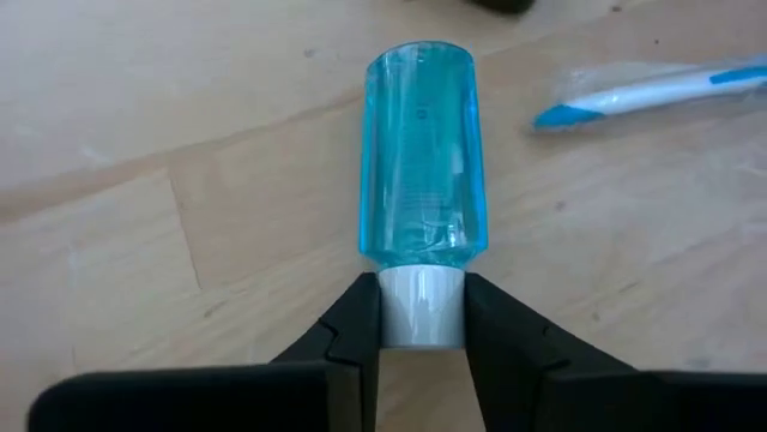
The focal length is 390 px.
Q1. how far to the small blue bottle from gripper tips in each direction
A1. Looks like 1 mm left, 29 mm up and 4 mm forward.

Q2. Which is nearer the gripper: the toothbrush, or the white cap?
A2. The white cap is nearest.

